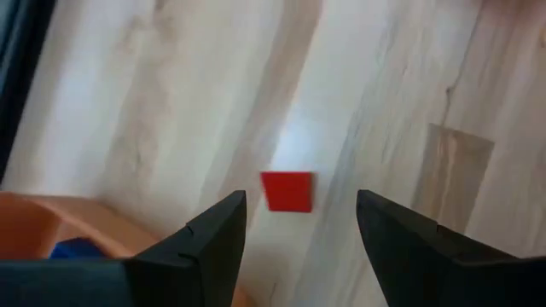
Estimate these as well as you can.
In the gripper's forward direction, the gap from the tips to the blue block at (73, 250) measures 6 cm.
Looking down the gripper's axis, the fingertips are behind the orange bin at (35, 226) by 8 cm.
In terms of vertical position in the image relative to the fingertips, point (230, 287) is further down.
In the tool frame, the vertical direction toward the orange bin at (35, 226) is down.
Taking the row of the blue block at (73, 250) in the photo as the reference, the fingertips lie above it.
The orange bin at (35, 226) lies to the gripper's left.
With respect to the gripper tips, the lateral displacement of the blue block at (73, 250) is 15 cm to the left.
